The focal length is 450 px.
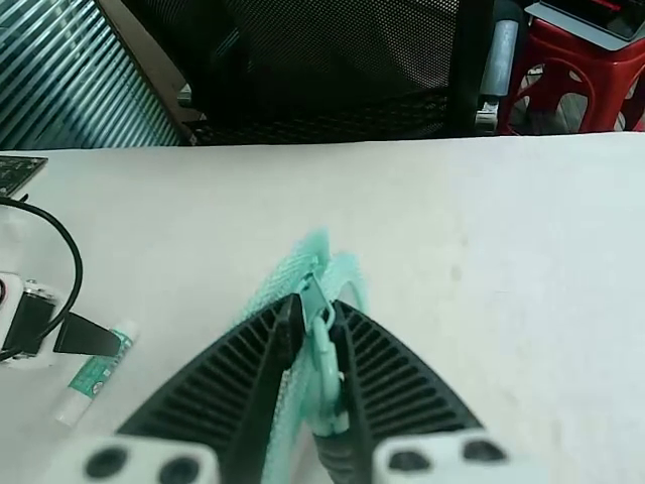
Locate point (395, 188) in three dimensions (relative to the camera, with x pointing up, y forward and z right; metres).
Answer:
(0.042, 0.347, 0.047)

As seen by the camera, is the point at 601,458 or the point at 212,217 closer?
the point at 601,458

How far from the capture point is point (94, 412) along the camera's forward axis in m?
0.289

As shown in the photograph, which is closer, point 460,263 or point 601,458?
point 601,458

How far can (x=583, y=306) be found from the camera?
28.8cm

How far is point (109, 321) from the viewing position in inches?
12.61

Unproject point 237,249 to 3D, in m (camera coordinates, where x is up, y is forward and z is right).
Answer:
(-0.005, 0.337, -0.072)

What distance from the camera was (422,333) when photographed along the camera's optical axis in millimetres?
291

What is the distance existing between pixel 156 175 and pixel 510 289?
0.950 ft

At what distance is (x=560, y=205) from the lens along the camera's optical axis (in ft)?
1.062

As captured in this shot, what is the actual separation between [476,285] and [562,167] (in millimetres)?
118

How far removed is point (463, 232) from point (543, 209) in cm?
5.9

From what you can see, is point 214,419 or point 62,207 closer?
point 214,419

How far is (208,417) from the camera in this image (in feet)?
0.294

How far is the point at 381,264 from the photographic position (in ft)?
1.043

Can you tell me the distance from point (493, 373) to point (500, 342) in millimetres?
20

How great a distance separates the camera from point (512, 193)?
33.3cm

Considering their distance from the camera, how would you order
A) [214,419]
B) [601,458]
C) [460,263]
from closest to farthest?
1. [214,419]
2. [601,458]
3. [460,263]

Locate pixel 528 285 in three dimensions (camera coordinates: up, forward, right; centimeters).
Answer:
(-2.8, 29.8, 12.7)

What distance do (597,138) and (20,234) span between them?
45.9cm

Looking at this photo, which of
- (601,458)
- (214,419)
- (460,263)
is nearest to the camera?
(214,419)

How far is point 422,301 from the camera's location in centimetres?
30.1

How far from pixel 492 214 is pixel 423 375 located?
25.0 cm
